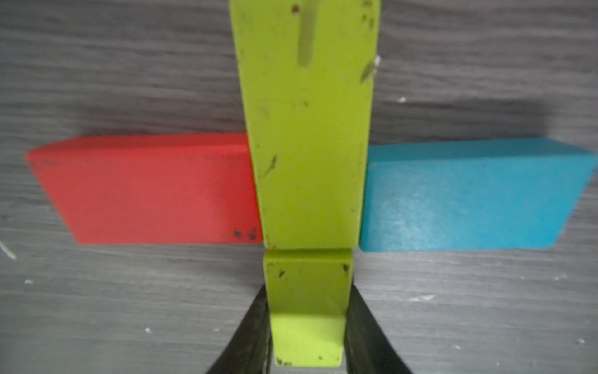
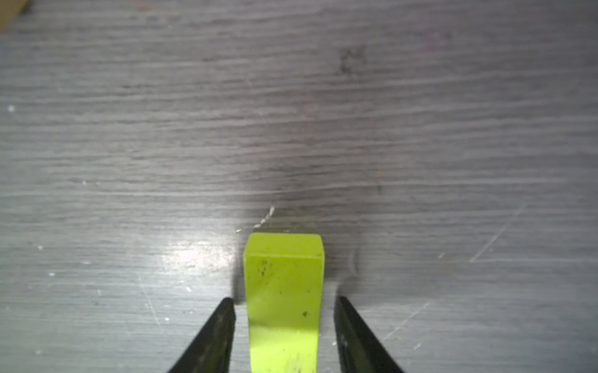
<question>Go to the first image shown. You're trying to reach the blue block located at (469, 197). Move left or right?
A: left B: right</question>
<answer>B</answer>
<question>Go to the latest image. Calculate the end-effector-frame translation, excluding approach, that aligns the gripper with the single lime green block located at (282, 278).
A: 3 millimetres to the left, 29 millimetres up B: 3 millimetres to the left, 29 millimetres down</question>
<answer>A</answer>
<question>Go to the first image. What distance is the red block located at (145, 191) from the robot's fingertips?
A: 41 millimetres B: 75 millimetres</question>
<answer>B</answer>
